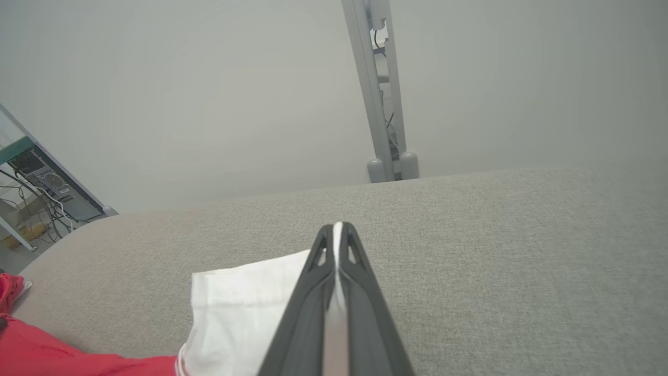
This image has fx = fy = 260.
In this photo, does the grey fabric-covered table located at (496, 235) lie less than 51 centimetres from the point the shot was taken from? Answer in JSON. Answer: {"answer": true}
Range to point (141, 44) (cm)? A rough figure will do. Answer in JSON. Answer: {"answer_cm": 50}
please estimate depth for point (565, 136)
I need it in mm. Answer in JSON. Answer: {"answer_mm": 484}
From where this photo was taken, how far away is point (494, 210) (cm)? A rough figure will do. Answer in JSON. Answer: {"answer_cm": 23}
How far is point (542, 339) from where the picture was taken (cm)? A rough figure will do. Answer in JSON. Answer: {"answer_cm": 14}
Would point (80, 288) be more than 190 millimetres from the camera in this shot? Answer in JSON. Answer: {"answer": true}
